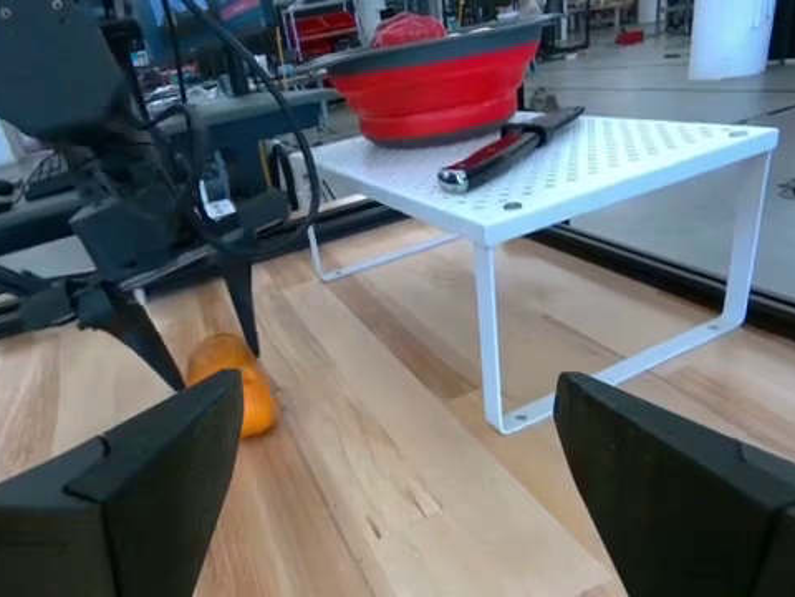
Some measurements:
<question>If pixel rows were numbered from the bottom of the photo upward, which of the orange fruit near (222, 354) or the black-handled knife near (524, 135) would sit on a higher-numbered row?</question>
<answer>the black-handled knife</answer>
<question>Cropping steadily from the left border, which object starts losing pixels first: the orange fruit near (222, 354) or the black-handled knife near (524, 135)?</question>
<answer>the orange fruit</answer>
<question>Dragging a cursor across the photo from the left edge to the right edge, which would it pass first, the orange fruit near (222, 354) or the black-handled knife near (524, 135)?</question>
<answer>the orange fruit</answer>
